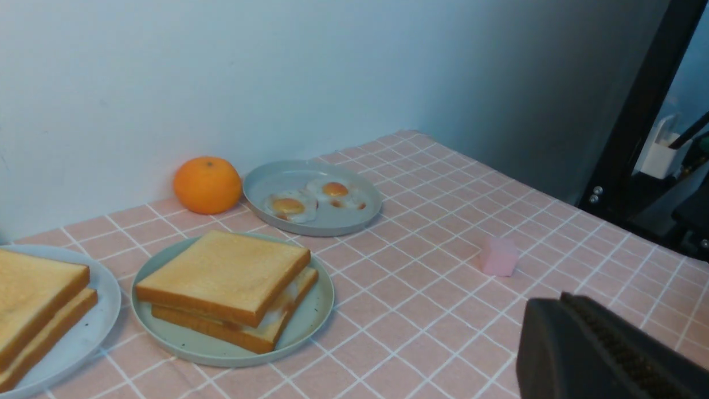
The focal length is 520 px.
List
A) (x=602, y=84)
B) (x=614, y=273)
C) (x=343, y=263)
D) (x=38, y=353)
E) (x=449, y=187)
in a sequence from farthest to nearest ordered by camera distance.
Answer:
(x=602, y=84), (x=449, y=187), (x=614, y=273), (x=343, y=263), (x=38, y=353)

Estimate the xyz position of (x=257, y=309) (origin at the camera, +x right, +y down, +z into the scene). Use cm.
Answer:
(-8.4, 9.5, 44.5)

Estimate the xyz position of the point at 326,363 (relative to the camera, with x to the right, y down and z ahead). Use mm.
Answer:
(-25, 152, 478)

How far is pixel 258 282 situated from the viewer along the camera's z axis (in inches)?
18.93

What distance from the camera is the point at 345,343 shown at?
50.7 cm

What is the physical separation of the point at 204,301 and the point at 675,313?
611 millimetres

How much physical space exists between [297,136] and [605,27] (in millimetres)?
1060

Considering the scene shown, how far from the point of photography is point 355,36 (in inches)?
30.40

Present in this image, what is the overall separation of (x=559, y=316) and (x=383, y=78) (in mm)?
795

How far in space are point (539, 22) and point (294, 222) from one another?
0.79 metres

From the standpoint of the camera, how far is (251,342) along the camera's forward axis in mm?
456

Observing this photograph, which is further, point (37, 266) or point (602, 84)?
point (602, 84)

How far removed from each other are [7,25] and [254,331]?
0.34 m

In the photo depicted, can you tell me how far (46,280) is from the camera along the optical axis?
0.42m

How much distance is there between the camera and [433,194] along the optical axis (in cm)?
87.2

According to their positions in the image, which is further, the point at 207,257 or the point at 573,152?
the point at 573,152

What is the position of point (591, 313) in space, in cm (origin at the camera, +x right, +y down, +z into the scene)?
(4.8, 2.3, 10.5)

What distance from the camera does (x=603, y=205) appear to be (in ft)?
3.09

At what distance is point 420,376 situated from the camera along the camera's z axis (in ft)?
1.61

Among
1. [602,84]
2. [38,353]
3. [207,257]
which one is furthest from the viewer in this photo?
[602,84]

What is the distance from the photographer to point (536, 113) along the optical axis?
4.468ft

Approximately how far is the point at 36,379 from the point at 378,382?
0.901 ft

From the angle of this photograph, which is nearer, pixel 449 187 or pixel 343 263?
pixel 343 263
